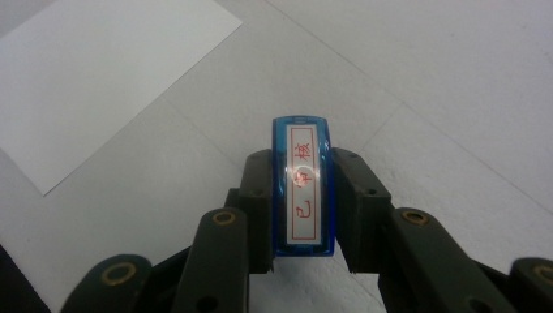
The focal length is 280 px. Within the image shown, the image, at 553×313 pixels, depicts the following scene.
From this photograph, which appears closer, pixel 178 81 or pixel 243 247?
pixel 243 247

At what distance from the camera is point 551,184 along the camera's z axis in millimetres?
146

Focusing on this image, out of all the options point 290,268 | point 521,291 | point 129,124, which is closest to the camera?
point 521,291

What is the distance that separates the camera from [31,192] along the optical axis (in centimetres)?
14.8

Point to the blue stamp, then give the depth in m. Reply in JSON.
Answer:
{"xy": [303, 187], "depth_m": 0.087}

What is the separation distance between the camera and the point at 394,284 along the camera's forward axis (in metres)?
0.067

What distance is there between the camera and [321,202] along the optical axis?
0.284ft

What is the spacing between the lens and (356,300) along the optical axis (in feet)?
0.429

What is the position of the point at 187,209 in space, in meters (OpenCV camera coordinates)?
(-0.045, 0.027, 0.144)

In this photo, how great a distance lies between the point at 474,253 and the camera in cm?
13.6

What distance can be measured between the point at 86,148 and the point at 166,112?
47 millimetres

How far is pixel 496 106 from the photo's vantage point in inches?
6.30

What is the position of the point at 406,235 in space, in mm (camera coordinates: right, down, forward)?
(30, 18, 64)

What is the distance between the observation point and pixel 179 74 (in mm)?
168

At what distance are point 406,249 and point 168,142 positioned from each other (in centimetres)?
13.1

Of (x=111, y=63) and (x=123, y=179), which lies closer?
(x=123, y=179)

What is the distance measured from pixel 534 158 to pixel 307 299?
0.141 metres

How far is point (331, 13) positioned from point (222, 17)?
0.070m
